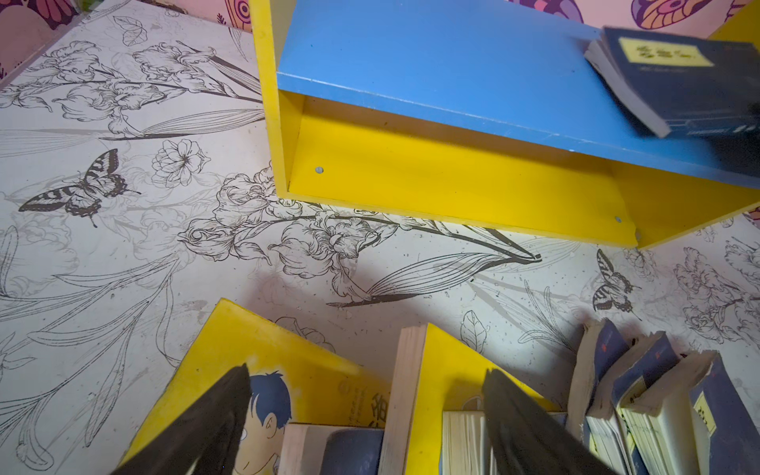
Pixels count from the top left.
the cartoon boy at (272, 402) alignment move from the gripper's centerline: Left by 6.0 cm, down by 8.7 cm
fingers to the cartoon boy at (272, 402) forward along the tool axis: 5.0 cm
